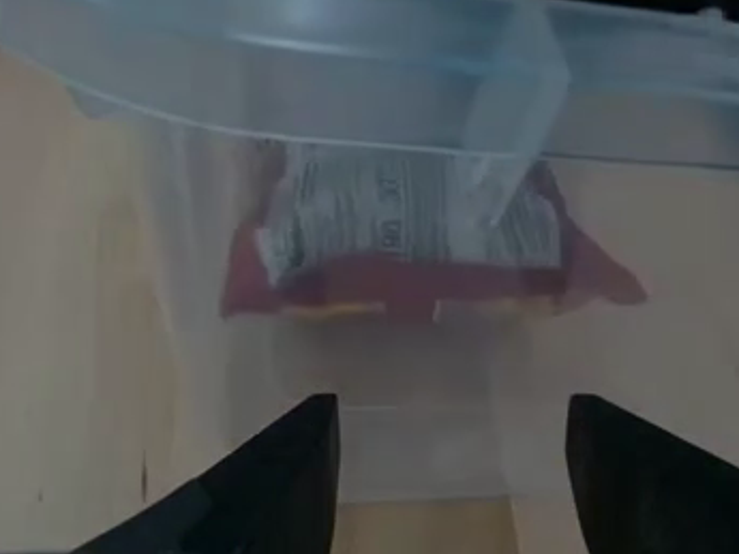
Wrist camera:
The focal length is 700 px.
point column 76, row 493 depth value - 173 mm
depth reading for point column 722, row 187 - 298 mm
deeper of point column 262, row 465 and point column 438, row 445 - point column 438, row 445
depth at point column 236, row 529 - 64 mm
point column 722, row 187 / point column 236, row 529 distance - 295 mm
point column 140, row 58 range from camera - 88 mm
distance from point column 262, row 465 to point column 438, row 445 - 126 mm
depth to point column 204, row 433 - 188 mm
